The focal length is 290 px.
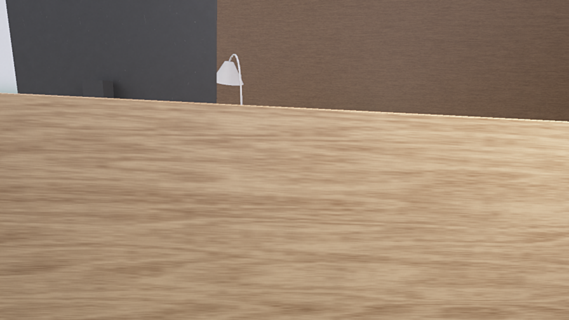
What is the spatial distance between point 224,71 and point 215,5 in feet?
2.568

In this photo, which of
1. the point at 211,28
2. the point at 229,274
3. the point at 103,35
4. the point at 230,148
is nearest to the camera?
the point at 230,148

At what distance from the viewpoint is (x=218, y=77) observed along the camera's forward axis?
1288mm

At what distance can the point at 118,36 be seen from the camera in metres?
0.592

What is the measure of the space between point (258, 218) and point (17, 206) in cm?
19.7

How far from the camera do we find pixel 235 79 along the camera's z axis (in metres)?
1.298

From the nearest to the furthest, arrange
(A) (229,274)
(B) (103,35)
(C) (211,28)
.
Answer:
1. (A) (229,274)
2. (C) (211,28)
3. (B) (103,35)

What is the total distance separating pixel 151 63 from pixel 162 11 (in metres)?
0.099

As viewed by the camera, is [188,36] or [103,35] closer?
[188,36]

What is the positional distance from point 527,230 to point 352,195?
0.562ft

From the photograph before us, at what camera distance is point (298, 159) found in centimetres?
24.3

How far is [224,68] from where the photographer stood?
1287 millimetres

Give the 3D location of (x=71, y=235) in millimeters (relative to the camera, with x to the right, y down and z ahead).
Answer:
(-181, 64, 245)

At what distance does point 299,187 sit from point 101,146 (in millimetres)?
164

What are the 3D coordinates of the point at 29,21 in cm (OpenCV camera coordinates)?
(-57.5, -31.2, 65.3)

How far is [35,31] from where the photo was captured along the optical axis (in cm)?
65.3

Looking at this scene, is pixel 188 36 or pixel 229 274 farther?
pixel 188 36

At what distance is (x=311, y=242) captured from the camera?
259 mm

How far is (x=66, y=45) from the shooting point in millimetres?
634

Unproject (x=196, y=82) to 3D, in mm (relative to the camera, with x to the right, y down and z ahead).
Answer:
(-170, -150, 559)

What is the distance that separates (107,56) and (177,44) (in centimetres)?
17.4

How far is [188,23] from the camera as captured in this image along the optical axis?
542 mm
